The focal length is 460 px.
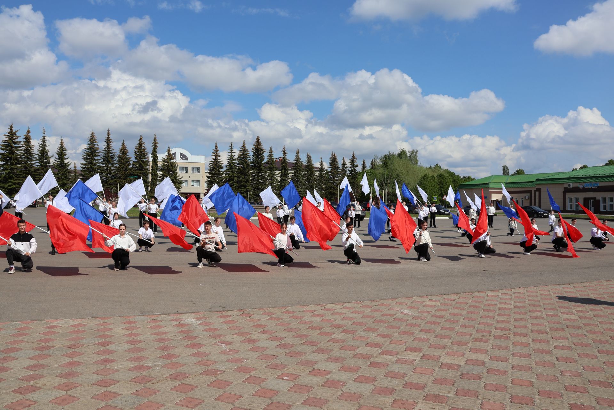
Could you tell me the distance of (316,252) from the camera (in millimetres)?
17547

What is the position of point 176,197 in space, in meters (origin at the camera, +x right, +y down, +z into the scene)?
(-6.08, -0.33, 21.41)

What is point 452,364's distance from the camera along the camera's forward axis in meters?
6.14

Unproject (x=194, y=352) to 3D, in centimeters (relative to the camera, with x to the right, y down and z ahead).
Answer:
(-157, 206, 644)

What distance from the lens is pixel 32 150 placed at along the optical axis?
213 feet

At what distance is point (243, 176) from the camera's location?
7256 centimetres

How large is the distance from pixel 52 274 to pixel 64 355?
6.65 meters

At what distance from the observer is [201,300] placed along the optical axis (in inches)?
375

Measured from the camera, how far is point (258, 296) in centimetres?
994

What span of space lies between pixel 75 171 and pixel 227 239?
59440 millimetres

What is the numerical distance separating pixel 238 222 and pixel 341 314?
18.4 ft

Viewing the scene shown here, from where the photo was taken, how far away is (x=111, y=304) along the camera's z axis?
8.95m

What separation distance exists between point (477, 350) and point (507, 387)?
1288mm

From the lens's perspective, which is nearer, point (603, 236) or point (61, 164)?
point (603, 236)

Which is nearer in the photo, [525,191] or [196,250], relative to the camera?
[196,250]

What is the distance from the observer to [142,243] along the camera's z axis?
17047mm

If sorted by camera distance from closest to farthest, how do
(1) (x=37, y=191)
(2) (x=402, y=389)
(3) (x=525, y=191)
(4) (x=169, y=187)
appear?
(2) (x=402, y=389)
(1) (x=37, y=191)
(4) (x=169, y=187)
(3) (x=525, y=191)

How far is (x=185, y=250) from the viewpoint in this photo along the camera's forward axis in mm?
17672

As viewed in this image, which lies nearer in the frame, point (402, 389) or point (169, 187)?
point (402, 389)

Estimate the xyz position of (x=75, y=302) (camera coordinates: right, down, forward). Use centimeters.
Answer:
(-454, 190, 905)

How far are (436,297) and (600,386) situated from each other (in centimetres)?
482

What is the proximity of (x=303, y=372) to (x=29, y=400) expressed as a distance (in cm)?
301

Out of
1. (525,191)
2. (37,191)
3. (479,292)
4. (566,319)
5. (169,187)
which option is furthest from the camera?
(525,191)
